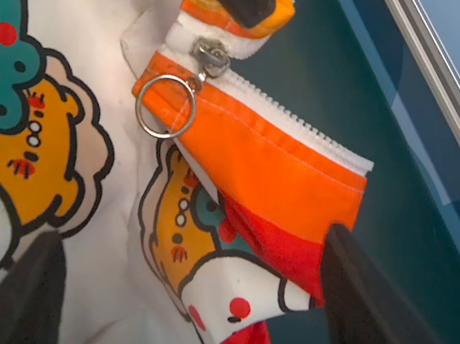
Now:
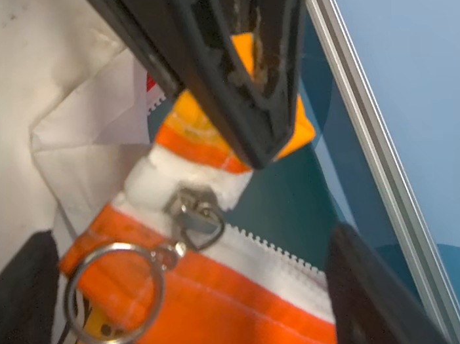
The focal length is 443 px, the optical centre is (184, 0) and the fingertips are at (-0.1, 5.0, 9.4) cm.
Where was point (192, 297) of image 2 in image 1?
[216, 114]
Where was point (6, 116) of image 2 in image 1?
[103, 29]
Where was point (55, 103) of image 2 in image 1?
[134, 21]
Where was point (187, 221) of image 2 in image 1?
[205, 59]
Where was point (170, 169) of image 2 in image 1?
[191, 27]
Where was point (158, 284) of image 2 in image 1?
[191, 101]
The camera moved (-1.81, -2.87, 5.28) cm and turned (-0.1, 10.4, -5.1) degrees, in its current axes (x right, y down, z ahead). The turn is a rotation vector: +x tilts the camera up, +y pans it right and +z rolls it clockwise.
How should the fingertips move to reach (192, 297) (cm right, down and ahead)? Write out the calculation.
Same point in image 1: (216, 114)
Lens distortion: small
With the camera's turn undone = (216, 114) rotated by (0.1, -10.4, 5.1) degrees = (125, 113)
Shift in y = 113 - 297 = -184 px
Pixels from centre = 113 - 0 = 113 px
Depth = (focal length * move down - pixels from centre * move ahead) / shift = (443 * (-2.87) - 113 * 5.28) / (-184) = (-1271.41 - 596.64) / (-184) = -1868.05 / (-184) = 10.2 cm
Right of the camera ~ 0.2 cm
Down from the camera ~ 6.4 cm
From the fingertips = (right, down, depth) - fingertips = (0.2, 6.4, 10.2) - (-0.1, 5.0, 9.4) = (0.3, 1.4, 0.8) cm
Would closing now pinch that exact spot? maybe
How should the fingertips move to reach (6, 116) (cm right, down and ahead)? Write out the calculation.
Same point in image 1: (103, 29)
Lens distortion: small
With the camera's turn undone = (103, 29) rotated by (0.1, -10.4, 5.1) degrees = (14, 18)
Shift in y = 18 - 116 = -98 px
Pixels from centre = 18 - 0 = 18 px
Depth = (focal length * move down - pixels from centre * move ahead) / shift = (443 * (-2.87) - 18 * 5.28) / (-98) = (-1271.41 - 95.04) / (-98) = -1366.45 / (-98) = 13.9 cm
Right of the camera ~ -5.6 cm
Down from the camera ~ 3.4 cm
From the fingertips = (right, down, depth) - fingertips = (-5.6, 3.4, 13.9) - (-0.1, 5.0, 9.4) = (-5.5, -1.6, 4.5) cm
Would closing now pinch that exact spot? no
